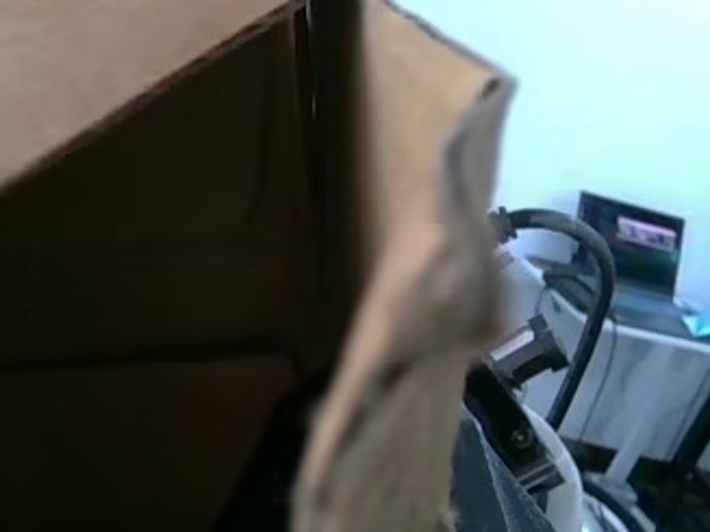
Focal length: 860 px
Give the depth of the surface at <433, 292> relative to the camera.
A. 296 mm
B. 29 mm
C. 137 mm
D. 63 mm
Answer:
D
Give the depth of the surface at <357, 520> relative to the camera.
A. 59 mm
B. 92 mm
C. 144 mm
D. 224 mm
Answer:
A
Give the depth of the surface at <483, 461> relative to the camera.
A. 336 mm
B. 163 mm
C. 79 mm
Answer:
C
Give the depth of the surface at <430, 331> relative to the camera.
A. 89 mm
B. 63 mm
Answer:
B
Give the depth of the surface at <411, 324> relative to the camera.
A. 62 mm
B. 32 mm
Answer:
A
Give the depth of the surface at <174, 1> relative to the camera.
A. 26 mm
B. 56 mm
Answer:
B
